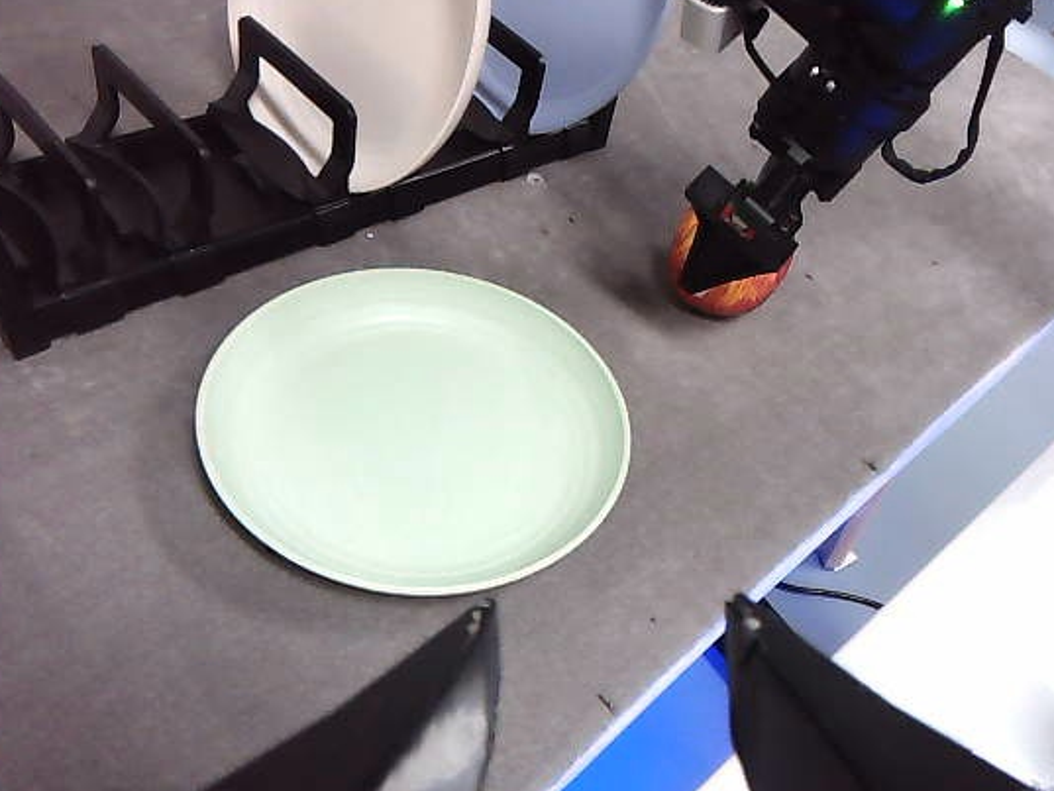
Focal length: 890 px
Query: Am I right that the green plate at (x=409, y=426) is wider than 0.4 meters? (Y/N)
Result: N
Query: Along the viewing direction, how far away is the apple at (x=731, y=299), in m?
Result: 0.535 meters
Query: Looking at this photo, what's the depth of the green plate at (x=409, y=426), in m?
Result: 0.441 meters
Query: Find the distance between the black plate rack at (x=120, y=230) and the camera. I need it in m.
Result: 0.459 meters
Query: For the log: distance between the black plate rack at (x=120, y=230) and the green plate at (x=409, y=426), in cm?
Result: 18.2 centimeters
